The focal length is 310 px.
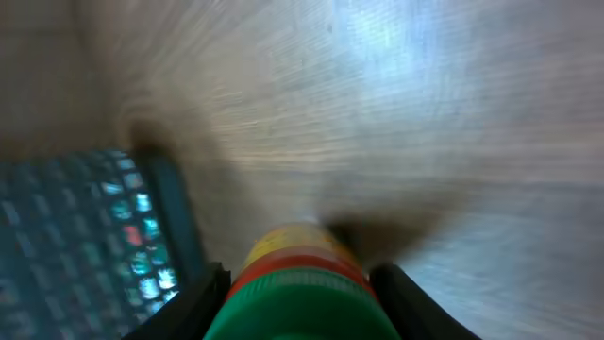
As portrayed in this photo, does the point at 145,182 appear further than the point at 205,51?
Yes

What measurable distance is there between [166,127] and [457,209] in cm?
34.9

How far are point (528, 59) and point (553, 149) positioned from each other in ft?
0.10

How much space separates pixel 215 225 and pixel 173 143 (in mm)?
116

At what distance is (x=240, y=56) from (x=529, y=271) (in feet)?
0.67

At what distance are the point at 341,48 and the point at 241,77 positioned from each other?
98 millimetres

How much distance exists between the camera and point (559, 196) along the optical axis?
10.3 cm

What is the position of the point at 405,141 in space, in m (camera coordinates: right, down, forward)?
(0.047, -0.014, 0.140)

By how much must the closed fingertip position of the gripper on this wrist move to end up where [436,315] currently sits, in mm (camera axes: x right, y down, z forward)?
(30, -2, -30)

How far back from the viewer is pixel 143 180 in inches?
13.77

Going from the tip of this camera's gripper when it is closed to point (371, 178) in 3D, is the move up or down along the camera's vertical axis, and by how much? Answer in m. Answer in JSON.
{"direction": "up", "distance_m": 0.029}

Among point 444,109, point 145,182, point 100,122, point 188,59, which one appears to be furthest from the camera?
point 100,122

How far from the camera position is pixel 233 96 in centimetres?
24.0

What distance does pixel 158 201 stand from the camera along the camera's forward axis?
361 mm

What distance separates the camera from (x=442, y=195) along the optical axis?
135 millimetres

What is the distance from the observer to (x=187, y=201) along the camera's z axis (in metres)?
0.39

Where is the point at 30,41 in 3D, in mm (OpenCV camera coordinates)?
(-480, -229, 535)

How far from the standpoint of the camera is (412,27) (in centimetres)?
12.3

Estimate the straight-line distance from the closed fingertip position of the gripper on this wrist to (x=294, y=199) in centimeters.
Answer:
12.5

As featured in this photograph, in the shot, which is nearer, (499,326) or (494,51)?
(494,51)

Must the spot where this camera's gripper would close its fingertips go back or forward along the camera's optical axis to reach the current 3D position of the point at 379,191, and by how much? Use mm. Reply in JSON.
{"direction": "forward", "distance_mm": 65}

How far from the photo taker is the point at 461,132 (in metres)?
0.12

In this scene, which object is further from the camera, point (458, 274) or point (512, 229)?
point (458, 274)

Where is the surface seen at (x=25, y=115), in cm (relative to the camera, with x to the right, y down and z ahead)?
(-49.0, -9.7, 53.4)

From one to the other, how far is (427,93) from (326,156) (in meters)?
0.07

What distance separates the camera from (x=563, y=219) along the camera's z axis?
10.4 centimetres

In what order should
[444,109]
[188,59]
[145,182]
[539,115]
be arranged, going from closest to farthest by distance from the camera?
[539,115] < [444,109] < [188,59] < [145,182]
